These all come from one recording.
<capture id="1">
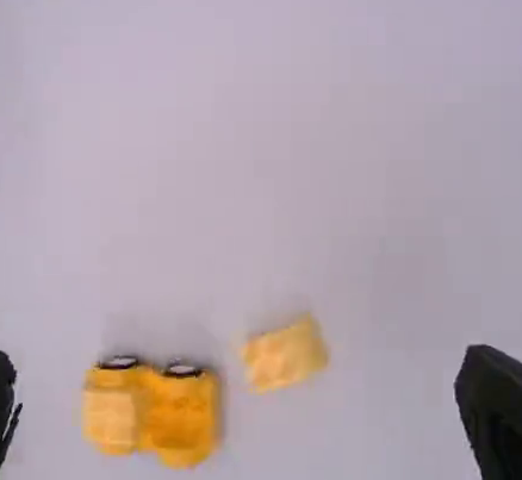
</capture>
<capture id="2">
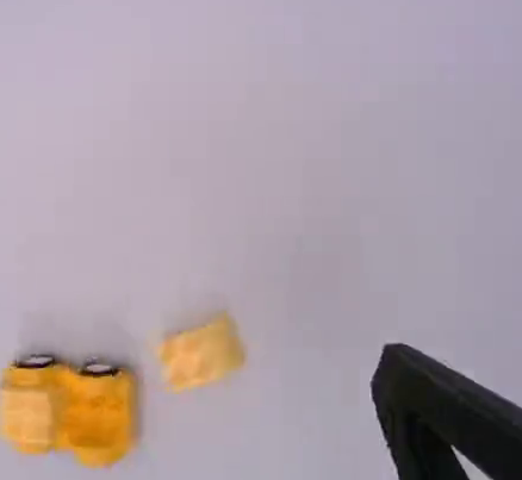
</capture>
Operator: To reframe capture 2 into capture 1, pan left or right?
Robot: left
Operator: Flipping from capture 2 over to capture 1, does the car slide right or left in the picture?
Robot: right
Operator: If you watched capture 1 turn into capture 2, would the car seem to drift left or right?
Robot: left
